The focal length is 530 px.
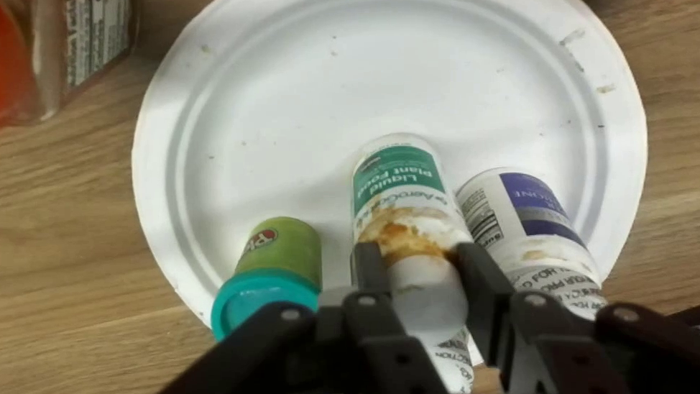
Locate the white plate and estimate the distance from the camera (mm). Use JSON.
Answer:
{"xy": [381, 52], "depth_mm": 215}

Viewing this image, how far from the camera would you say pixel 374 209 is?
0.599 feet

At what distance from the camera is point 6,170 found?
0.241 metres

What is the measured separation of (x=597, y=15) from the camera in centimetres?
21.3

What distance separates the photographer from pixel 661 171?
249 millimetres

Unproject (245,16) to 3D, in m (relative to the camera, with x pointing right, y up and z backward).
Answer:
(-0.038, 0.065, -0.189)

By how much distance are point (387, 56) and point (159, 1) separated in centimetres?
9.3

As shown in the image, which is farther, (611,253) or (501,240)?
(611,253)

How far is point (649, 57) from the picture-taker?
222 millimetres

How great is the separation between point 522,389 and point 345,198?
148 millimetres

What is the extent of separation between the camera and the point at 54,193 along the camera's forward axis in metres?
0.248

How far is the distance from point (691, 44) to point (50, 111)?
0.775ft

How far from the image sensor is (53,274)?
27.2 centimetres

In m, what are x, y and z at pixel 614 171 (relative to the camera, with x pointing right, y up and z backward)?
(0.110, 0.011, -0.226)

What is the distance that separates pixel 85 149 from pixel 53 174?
2.2cm

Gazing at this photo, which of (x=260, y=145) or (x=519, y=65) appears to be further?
(x=260, y=145)

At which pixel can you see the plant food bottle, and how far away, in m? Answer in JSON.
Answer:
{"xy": [402, 188], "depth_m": 0.186}

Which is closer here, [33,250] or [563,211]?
[563,211]

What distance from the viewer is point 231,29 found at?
192 mm
